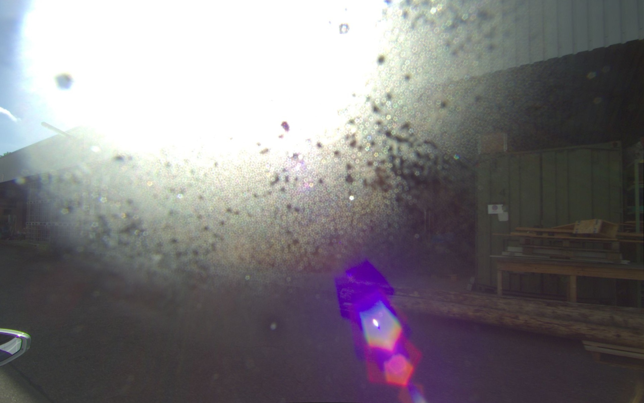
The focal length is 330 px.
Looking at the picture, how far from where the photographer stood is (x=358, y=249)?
9517 millimetres

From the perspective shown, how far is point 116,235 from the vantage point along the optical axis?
1274 centimetres

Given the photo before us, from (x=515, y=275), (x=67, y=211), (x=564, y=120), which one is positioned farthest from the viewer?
(x=67, y=211)

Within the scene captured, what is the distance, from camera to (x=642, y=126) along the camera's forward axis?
10.6 metres

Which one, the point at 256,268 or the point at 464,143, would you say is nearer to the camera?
the point at 256,268

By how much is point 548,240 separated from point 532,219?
1348 millimetres

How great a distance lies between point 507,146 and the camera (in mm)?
7348

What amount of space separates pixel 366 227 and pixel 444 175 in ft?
36.6

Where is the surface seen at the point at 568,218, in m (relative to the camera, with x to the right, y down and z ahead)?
(4.74, 0.20, 6.33)

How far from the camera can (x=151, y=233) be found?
1448 cm

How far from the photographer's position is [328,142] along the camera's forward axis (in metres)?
14.4

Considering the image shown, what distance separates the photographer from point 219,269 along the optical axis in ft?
32.8

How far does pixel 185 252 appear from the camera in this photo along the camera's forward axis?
14836 millimetres

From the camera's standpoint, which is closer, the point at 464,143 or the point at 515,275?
the point at 515,275

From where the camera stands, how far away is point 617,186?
5.95 metres

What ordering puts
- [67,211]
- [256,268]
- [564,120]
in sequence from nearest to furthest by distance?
1. [256,268]
2. [564,120]
3. [67,211]

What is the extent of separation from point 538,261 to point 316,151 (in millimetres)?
12123

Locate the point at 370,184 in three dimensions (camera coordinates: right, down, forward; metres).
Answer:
(1.56, -0.70, 10.55)

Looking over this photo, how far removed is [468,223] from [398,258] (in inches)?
416

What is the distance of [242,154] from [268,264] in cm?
865

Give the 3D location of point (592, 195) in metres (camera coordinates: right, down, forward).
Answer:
(5.04, -0.22, 6.15)

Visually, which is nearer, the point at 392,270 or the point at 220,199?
the point at 392,270

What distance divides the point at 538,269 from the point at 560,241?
0.56 metres
